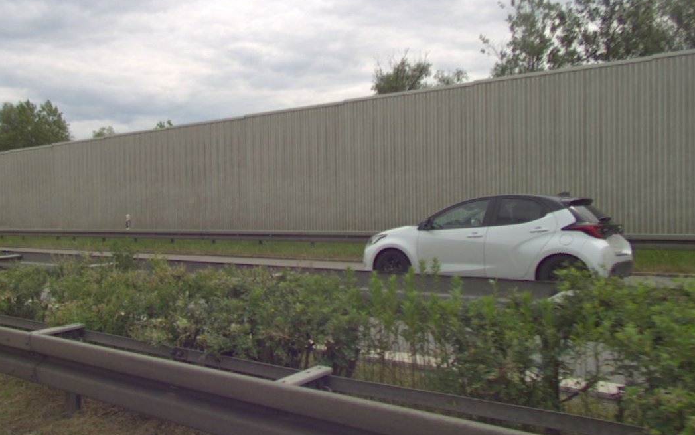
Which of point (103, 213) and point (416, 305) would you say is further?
point (103, 213)

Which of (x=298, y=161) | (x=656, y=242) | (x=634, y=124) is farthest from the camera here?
(x=298, y=161)

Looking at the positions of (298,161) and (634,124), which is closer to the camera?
(634,124)

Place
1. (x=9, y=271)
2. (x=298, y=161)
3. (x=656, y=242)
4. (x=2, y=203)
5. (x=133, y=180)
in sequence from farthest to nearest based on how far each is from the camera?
(x=2, y=203), (x=133, y=180), (x=298, y=161), (x=656, y=242), (x=9, y=271)

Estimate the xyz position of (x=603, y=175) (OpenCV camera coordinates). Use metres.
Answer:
(5.77, -0.94, 16.37)

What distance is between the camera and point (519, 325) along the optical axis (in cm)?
312

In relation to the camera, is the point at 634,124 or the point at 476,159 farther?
the point at 476,159

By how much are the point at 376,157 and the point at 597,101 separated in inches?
231

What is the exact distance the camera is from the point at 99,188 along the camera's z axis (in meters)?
26.9

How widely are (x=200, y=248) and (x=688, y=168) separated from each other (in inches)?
515

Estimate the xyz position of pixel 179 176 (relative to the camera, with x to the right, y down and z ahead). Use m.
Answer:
(-6.26, -1.48, 24.06)

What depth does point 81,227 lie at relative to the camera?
27.6 metres

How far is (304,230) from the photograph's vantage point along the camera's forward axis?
1867 centimetres

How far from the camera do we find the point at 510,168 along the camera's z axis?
1747 cm

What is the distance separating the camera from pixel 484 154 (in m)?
17.8

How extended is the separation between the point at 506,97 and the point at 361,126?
4.23 m

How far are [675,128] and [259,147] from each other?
11742 mm

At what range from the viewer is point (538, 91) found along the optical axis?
17.1 metres

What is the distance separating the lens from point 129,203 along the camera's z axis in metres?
25.8

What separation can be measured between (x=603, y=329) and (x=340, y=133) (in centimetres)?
1729

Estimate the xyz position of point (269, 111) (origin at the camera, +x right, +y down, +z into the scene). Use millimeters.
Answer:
(-2567, -3391, 21554)

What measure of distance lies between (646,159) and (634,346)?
14.2m

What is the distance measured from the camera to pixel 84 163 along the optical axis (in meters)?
27.4
